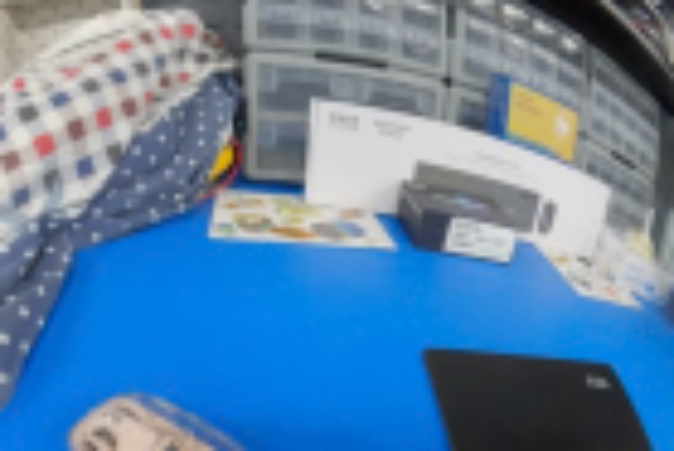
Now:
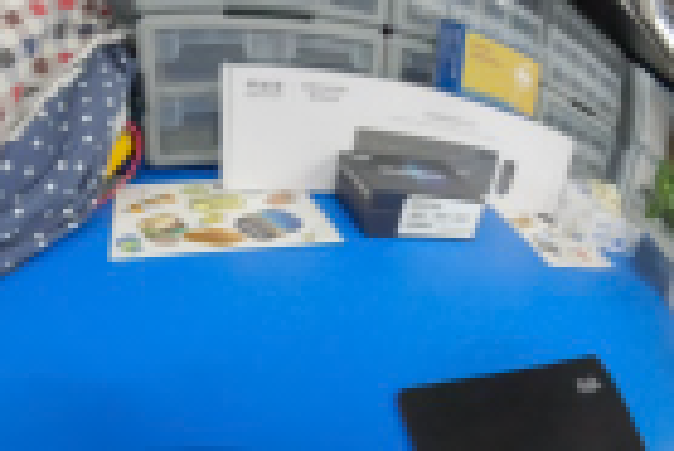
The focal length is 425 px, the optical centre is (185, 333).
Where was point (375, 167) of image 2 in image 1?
[429, 194]
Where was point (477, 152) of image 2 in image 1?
[521, 192]
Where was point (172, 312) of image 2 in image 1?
[254, 276]
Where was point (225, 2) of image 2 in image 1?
[316, 47]
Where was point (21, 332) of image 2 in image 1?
[133, 274]
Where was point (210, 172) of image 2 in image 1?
[296, 189]
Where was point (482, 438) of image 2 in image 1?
[492, 392]
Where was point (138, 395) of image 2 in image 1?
[222, 322]
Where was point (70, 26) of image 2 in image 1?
[189, 52]
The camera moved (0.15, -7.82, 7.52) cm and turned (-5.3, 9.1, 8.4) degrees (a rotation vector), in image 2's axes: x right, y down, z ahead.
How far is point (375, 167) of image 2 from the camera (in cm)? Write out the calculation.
In image 1: (429, 194)
Lens distortion: too large to triangulate
Estimated depth ≈ 38.4 cm
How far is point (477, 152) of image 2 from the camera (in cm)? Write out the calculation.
In image 1: (521, 192)
Lens distortion: too large to triangulate
Estimated depth ≈ 39.8 cm
